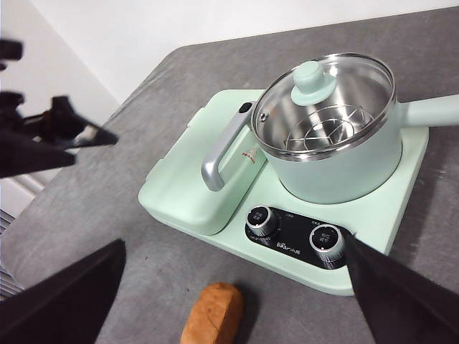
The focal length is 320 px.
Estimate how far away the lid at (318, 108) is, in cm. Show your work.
True size ≈ 15.4 cm
Edges: (255, 134), (393, 79)
Apparent size = √((393 − 255)² + (134 − 79)²) = 149 px
Distance from the camera = focal length × true size ÷ apparent size = 320 × 15.4 ÷ 149 = 33.1 cm
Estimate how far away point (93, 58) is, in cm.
142.2
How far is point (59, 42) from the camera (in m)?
1.384
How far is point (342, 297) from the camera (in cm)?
35.7
